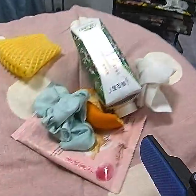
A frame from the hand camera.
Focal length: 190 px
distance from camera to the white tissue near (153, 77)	22.0 centimetres
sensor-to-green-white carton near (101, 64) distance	22.7 centimetres
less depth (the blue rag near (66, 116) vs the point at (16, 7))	The blue rag near (66, 116)
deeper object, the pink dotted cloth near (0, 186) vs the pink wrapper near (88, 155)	The pink wrapper
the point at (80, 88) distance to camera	27.0 centimetres
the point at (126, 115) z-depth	24.4 centimetres
